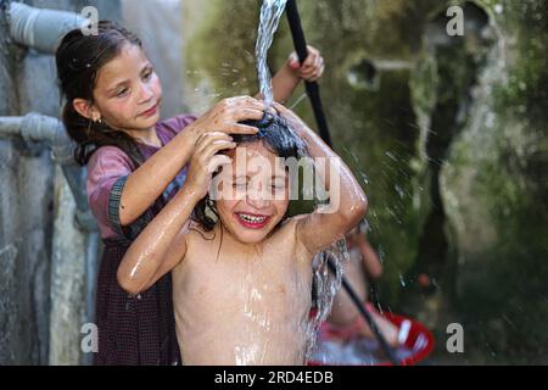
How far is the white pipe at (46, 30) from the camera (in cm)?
303.5
